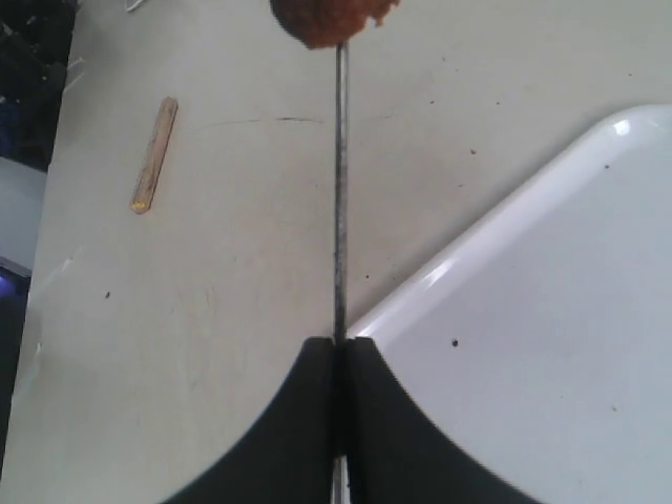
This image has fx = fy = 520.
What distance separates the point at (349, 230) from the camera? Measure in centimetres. 33
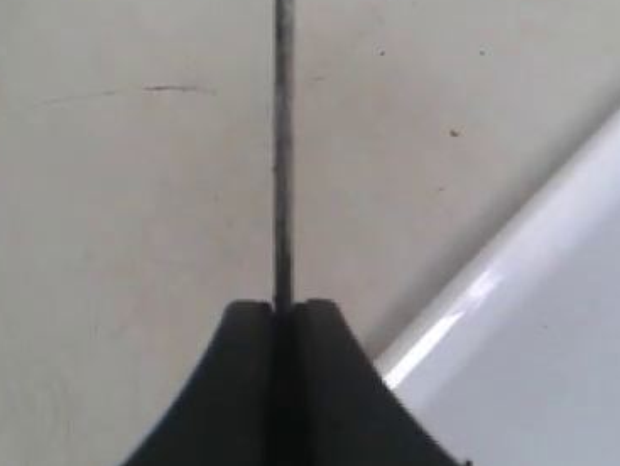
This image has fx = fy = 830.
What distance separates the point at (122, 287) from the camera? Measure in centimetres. 39
